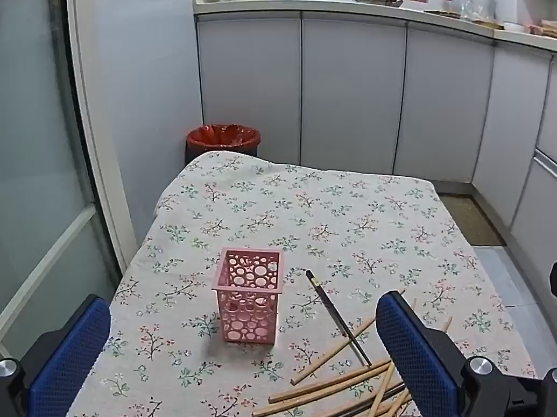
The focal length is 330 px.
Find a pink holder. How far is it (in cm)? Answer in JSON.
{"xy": [248, 302], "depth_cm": 35.7}
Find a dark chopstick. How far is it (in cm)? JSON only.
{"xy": [336, 318], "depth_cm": 42.3}
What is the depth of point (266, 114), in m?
1.257
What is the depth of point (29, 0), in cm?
26.2
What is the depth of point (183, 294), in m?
0.475
